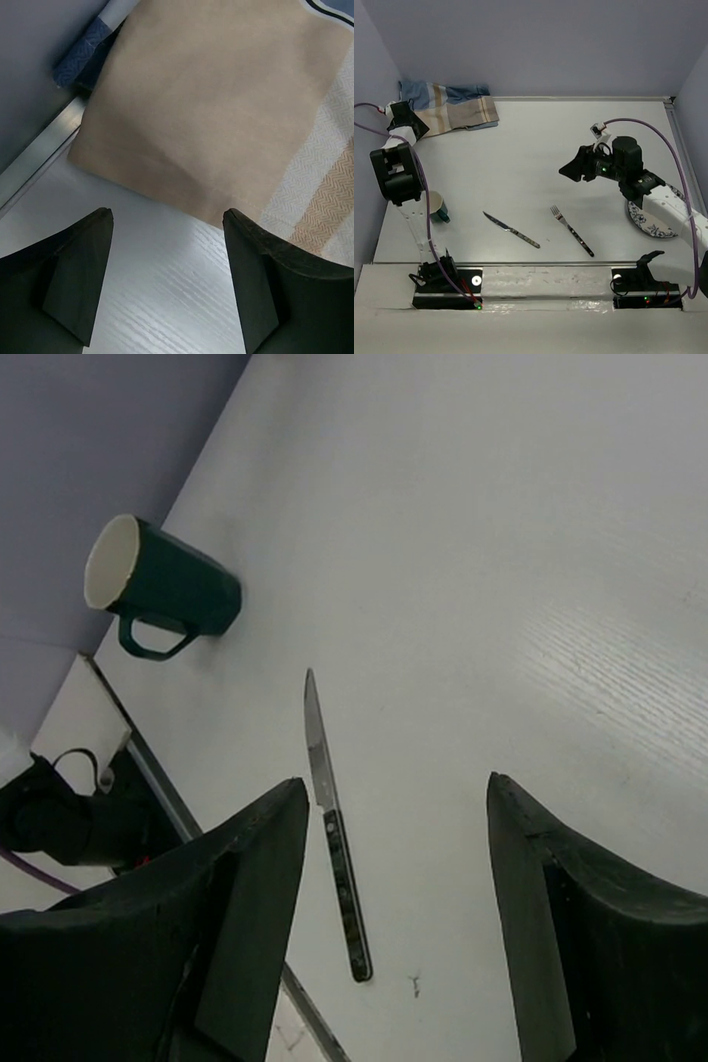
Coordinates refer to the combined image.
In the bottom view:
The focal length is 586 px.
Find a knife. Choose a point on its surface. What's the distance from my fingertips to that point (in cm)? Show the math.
Where the fingertips would meet: pixel (397, 787), depth: about 14.9 cm
Knife: pixel (332, 840), depth: about 40.7 cm
Forward = object depth - fingertip depth = 40.7 - 14.9 = 25.8 cm
Right of the fingertips: about -5.4 cm
Down from the fingertips: about 7.0 cm
Straight-line distance = sqrt(forward^2 + right^2 + down^2) = sqrt(25.8^2 + (-5.4)^2 + 7.0^2) = 27.3 cm
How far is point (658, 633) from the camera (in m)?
0.308
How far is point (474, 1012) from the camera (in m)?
0.325
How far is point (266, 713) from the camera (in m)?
0.485
